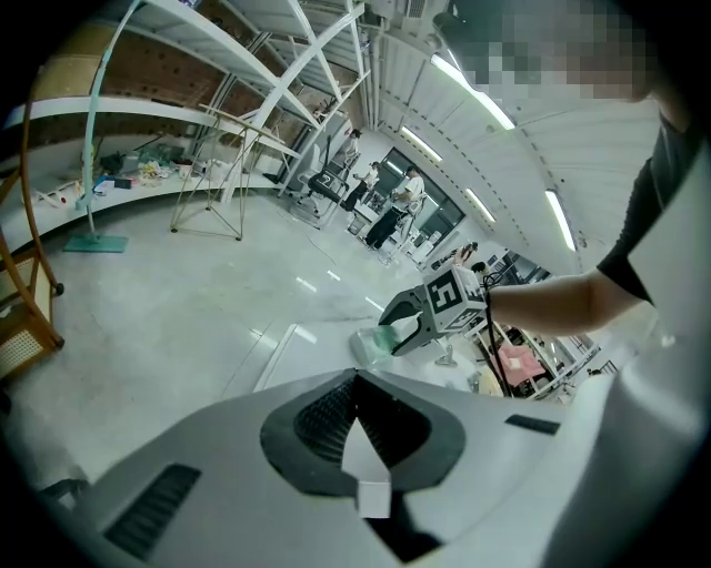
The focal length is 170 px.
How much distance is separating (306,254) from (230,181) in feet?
2.89

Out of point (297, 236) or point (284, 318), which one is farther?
point (297, 236)

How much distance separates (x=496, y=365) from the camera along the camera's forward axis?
1966 millimetres

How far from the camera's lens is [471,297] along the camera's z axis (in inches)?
8.31

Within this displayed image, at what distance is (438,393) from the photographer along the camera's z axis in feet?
0.23

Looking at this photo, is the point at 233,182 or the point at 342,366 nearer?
the point at 342,366

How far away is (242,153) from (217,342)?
1.31 m

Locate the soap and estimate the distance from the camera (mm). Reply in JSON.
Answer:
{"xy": [390, 334], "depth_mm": 342}

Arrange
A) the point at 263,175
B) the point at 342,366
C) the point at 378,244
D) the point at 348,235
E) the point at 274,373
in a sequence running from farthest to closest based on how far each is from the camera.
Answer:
the point at 378,244, the point at 348,235, the point at 263,175, the point at 342,366, the point at 274,373

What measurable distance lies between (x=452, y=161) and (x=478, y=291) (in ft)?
16.12

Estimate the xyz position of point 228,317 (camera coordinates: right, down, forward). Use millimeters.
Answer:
(-517, 125, 596)

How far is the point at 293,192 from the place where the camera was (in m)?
2.30

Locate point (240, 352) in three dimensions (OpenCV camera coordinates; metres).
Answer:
(-0.424, 0.244, 0.540)

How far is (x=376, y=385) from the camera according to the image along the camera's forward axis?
8.1cm

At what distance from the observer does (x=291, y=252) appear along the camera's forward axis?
4.114 ft

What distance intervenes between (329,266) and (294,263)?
35.7cm

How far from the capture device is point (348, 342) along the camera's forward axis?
33.2 cm

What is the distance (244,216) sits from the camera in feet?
3.88
